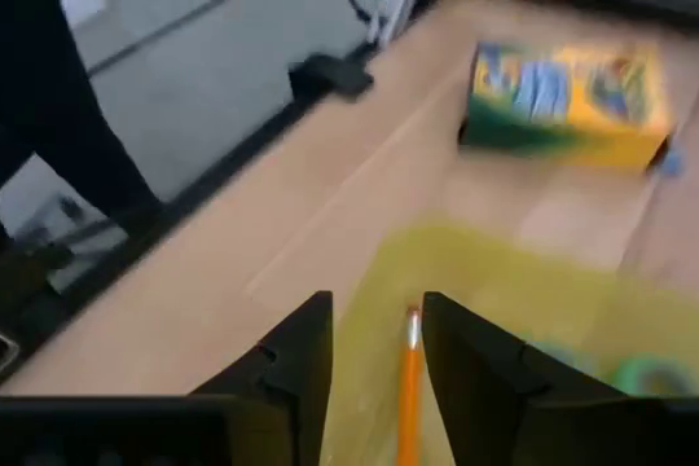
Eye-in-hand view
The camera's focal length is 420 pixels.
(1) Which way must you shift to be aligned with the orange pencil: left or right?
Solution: Right
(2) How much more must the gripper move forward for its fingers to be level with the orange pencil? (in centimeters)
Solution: Approx. 4.1 centimeters
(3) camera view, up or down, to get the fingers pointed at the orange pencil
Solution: Down
